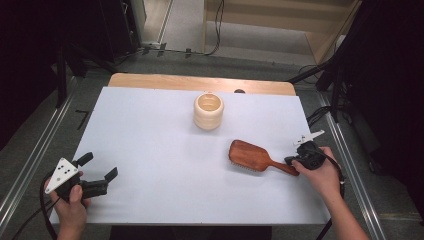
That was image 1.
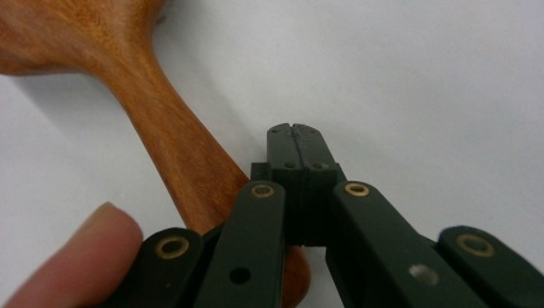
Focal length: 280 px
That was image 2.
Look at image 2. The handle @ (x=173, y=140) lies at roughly 9.7 cm from the camera.
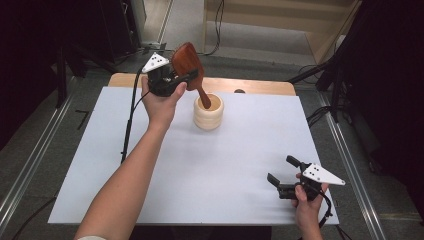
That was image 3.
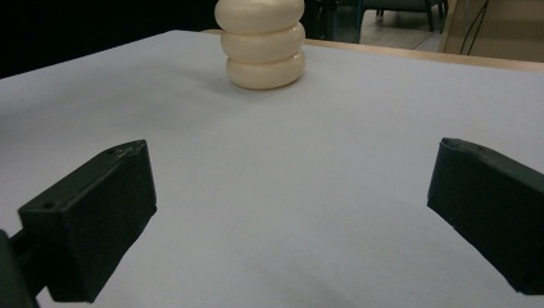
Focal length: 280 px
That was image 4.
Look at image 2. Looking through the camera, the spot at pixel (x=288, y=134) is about 11.6 cm away.
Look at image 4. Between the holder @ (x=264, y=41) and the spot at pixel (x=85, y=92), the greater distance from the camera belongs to the spot at pixel (x=85, y=92).
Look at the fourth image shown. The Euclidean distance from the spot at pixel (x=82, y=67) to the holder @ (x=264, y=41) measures 40.0 cm.
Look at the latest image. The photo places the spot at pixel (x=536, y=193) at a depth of 6.3 cm.
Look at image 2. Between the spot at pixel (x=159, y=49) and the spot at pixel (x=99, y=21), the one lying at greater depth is the spot at pixel (x=159, y=49).
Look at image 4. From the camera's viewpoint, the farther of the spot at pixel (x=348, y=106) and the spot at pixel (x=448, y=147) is the spot at pixel (x=348, y=106).
